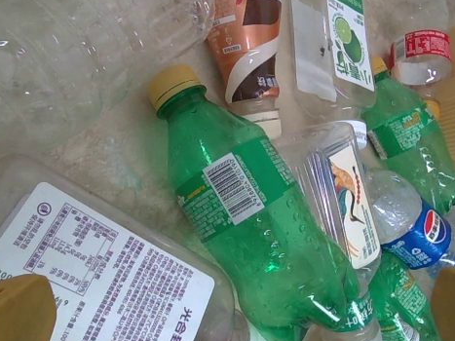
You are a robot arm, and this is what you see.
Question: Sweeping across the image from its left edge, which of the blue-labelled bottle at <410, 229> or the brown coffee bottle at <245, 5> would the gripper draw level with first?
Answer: The brown coffee bottle.

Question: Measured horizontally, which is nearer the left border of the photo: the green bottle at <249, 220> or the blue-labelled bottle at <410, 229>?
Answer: The green bottle.

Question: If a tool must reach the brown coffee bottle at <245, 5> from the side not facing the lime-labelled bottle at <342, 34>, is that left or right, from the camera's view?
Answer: Left.

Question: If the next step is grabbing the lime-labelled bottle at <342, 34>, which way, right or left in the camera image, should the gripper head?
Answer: Right.

